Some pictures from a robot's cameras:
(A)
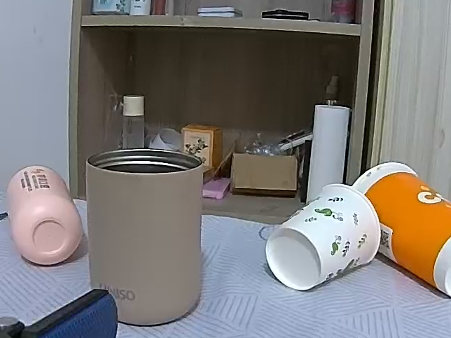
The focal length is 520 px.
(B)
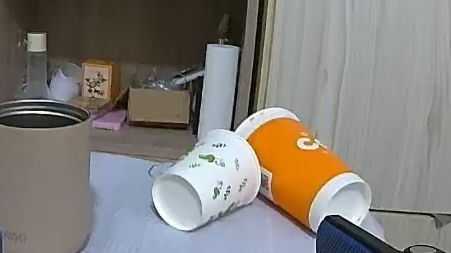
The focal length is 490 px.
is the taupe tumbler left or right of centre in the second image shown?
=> left
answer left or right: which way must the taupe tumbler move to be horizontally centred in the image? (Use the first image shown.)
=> right
